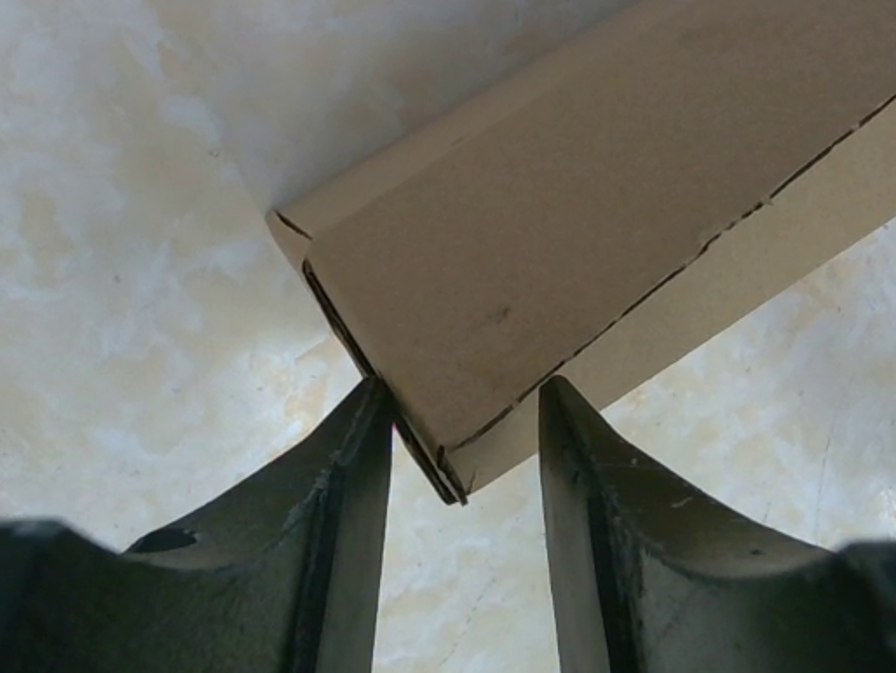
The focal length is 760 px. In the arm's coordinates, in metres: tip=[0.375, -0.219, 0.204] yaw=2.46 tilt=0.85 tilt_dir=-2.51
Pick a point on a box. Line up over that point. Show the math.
Box: pixel (691, 176)
Where the gripper would land: (465, 396)
Gap right in the image ≈ 0.049 m
Gap up in the image ≈ 0.045 m
Image right, in the arm's axes = (cos(yaw), sin(yaw)) = (cos(2.46), sin(2.46)) = (-0.777, 0.630)
Image up, in the arm's axes = (-sin(yaw), cos(yaw)) = (-0.630, -0.777)
Move = gap right · image right + gap up · image up = 0.049 · (-0.777, 0.630) + 0.045 · (-0.630, -0.777) = (-0.066, -0.004) m
New position = tip + move = (0.375, -0.219) + (-0.066, -0.004) = (0.309, -0.223) m
Length of the move = √((-0.066)² + (-0.004)²) = 0.066 m
Lined up already (within 0.02 m)? 0.066 ≥ 0.02, so no
